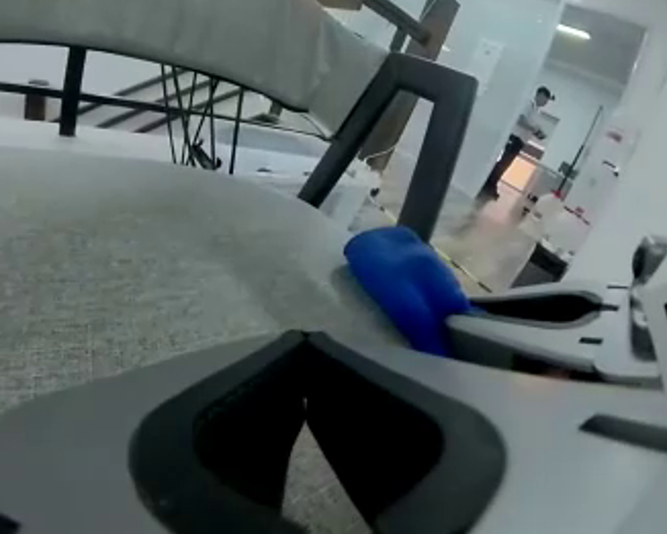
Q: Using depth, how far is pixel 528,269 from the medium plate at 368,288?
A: not in the image
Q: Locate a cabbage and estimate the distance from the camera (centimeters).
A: not in the image
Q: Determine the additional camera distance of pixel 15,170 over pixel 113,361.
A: approximately 5cm
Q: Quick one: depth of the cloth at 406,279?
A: approximately 21cm
